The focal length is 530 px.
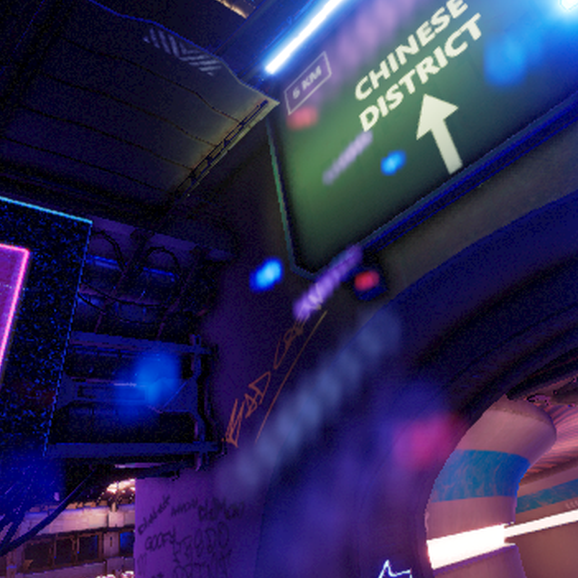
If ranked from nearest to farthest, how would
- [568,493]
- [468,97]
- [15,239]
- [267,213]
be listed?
1. [468,97]
2. [15,239]
3. [267,213]
4. [568,493]

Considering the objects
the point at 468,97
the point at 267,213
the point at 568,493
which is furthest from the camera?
the point at 568,493

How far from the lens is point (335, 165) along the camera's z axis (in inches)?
407

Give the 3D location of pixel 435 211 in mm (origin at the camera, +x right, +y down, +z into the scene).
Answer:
(2450, -1308, 8467)

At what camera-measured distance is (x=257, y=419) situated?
11.7m

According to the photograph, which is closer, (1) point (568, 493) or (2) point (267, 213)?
(2) point (267, 213)

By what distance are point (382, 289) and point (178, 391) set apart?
5439 millimetres

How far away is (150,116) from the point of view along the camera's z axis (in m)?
9.77

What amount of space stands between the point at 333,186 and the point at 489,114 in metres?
3.47

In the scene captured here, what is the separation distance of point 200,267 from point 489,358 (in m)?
6.93

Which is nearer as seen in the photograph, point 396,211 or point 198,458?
point 396,211

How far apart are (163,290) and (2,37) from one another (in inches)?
257

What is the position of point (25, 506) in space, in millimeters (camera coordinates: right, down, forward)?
(-4405, 3571, 10116)

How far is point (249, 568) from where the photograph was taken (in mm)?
11096

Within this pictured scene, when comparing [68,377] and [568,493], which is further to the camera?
[568,493]

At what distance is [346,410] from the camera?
11.5 meters

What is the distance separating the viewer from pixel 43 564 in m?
31.0

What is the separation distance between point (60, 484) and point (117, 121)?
7322 mm

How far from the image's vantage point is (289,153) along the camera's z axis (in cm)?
1162

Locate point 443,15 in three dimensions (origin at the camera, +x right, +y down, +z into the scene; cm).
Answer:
(282, -498, 876)

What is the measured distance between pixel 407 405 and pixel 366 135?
19.7 feet

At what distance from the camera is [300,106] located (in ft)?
38.2

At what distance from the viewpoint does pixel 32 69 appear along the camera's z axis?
27.2 feet
